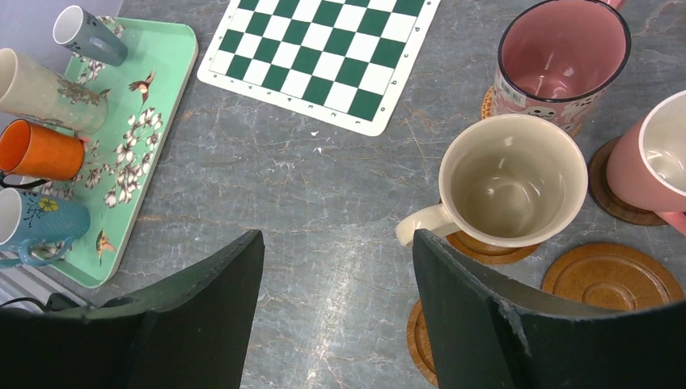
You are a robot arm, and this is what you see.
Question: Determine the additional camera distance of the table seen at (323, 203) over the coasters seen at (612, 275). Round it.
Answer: around 0.12 m

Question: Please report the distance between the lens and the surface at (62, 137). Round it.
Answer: around 0.59 m

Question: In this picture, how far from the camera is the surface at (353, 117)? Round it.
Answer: around 0.45 m

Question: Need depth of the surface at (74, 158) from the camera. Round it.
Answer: around 0.60 m

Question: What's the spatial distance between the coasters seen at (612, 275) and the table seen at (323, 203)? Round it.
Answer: around 0.30 m

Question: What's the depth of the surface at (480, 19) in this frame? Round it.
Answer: around 0.41 m

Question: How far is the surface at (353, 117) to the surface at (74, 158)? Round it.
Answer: around 0.50 m

